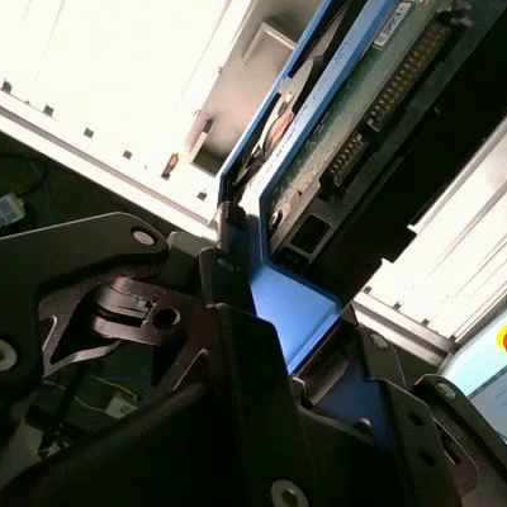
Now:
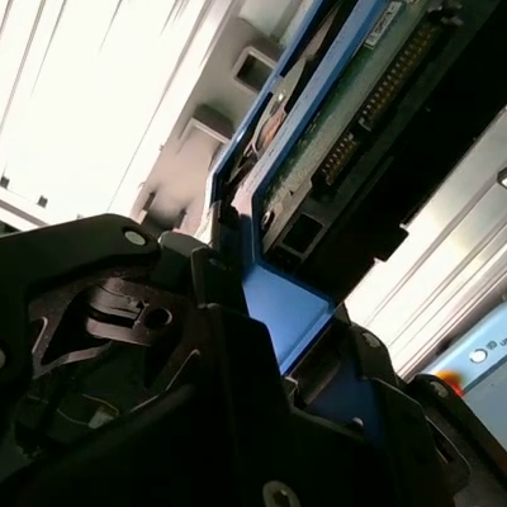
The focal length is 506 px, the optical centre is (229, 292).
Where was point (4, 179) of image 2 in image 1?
[48, 108]
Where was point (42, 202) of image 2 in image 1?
[88, 133]
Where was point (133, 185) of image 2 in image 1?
[188, 112]
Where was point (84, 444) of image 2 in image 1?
on the gripper
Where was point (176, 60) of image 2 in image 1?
out of view
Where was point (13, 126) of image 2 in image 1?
[61, 45]
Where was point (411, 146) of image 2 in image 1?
moved
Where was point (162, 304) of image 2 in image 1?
moved
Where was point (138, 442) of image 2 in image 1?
on the gripper
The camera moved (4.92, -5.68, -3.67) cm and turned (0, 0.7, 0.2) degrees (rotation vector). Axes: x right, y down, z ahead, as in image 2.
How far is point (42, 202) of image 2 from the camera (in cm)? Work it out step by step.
In image 1: (88, 133)
Lens distortion: small
Corrected for the turn = (88, 133) rotated by (0, -0.7, -0.2) degrees = (81, 133)
Disparity in y = 133 - 202 = -69 px
Pixels from centre = 133 - 292 = -159 px
Depth = (focal length * move down - pixels from centre * move ahead) / disparity = (506 * (-5.68) - (-159) * (-3.67)) / (-69) = (-2874.08 - 583.53) / (-69) = -3457.61 / (-69) = 50.1 cm
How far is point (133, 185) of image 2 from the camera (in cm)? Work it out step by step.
In image 1: (188, 112)
Lens distortion: small
Corrected for the turn = (188, 112) rotated by (0, -0.7, -0.2) degrees = (181, 112)
Disparity in y = 112 - 185 = -73 px
Pixels from centre = 112 - 292 = -180 px
Depth = (focal length * move down - pixels from centre * move ahead) / disparity = (506 * (-5.68) - (-180) * (-3.67)) / (-73) = (-2874.08 - 660.6) / (-73) = -3534.68 / (-73) = 48.4 cm
